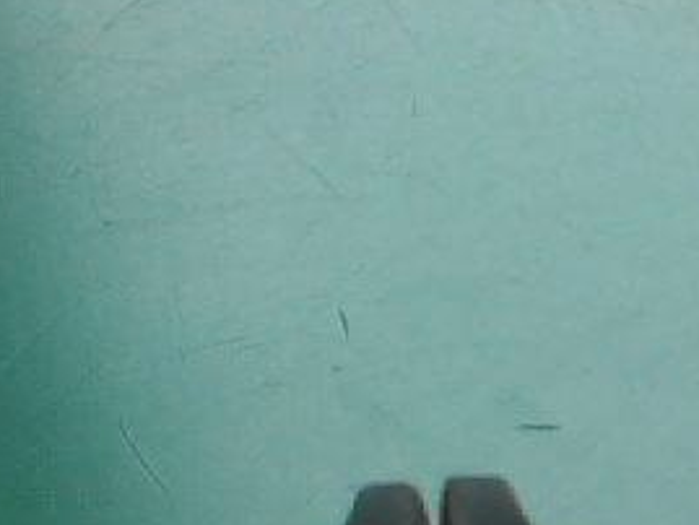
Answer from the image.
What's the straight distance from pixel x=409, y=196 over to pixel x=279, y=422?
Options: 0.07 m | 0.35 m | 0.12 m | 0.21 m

0.07 m

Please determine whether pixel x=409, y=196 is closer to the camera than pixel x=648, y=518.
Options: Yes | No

No

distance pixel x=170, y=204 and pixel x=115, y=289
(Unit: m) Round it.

0.03 m.

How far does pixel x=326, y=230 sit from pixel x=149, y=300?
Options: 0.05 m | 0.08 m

0.05 m

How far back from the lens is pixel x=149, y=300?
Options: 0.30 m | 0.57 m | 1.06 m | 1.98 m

0.30 m

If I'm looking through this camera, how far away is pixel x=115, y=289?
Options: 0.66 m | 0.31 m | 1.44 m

0.31 m

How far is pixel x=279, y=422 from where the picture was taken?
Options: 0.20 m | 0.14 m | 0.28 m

0.28 m

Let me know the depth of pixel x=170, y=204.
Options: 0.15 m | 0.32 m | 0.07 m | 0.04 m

0.32 m

